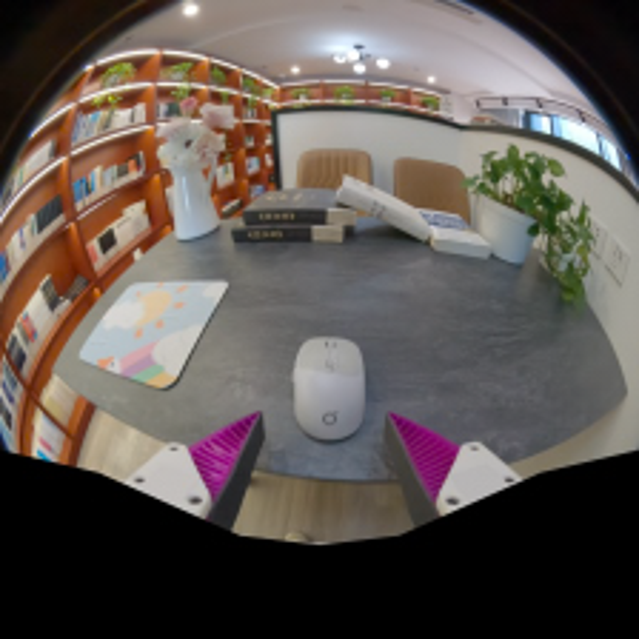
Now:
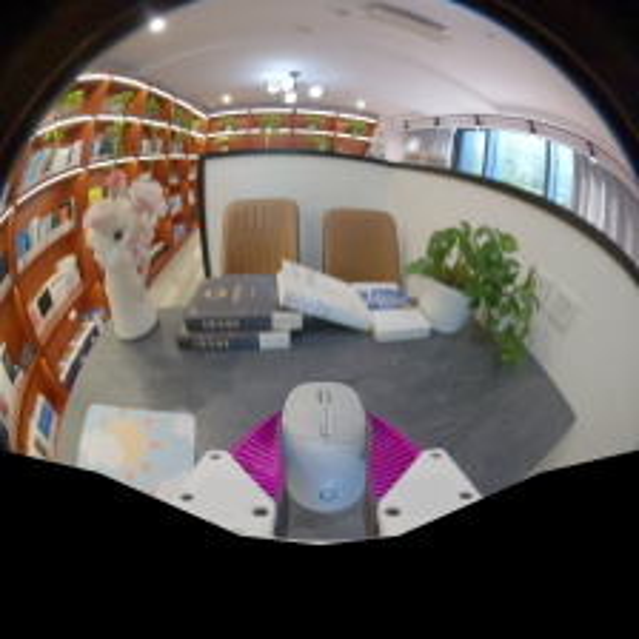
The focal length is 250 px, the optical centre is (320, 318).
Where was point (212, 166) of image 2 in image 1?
[285, 121]
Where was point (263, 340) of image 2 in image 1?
[316, 232]
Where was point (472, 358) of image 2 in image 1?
[533, 288]
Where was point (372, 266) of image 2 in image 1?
hidden
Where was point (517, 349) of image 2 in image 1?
[578, 287]
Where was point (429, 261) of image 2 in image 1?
[485, 180]
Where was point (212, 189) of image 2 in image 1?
[286, 142]
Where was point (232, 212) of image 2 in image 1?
[306, 160]
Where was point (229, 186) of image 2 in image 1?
[302, 138]
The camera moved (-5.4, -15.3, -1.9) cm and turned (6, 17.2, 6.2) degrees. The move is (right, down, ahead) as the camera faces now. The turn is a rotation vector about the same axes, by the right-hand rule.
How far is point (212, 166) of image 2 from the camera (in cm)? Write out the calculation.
Match in image 1: (285, 121)
Lens distortion: too large to triangulate
Depth ≈ 112.0 cm
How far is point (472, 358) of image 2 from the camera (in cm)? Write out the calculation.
Match in image 1: (533, 288)
Lens distortion: too large to triangulate
Depth ≈ 51.1 cm
